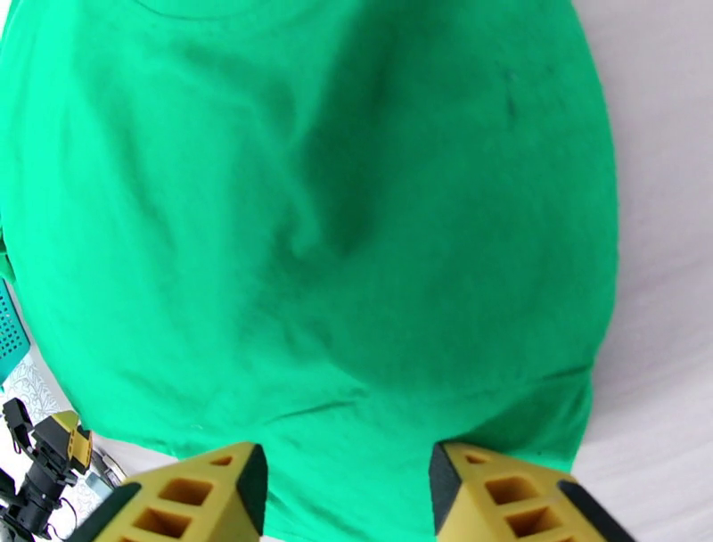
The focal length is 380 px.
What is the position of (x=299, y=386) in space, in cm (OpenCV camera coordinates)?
(-1.7, 3.4, 10.8)

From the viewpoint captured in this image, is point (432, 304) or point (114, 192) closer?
point (432, 304)

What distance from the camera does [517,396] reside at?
0.265 feet

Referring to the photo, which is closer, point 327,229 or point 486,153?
point 486,153

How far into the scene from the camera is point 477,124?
6.4 centimetres

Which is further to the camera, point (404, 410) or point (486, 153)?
point (404, 410)

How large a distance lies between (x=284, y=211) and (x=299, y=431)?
0.074 m

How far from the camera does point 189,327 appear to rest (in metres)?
0.123

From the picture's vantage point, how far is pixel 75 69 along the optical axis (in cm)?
10.8

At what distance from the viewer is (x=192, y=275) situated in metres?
0.115

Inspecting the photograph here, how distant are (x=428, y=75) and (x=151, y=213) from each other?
0.325ft

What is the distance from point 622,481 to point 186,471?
0.414 feet

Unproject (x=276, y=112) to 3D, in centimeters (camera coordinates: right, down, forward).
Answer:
(-1.8, -3.7, 8.0)

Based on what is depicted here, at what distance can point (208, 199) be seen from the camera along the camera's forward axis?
100 millimetres

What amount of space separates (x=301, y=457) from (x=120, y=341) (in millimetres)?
113

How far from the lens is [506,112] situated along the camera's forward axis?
6.1cm

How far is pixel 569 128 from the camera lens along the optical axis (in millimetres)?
57
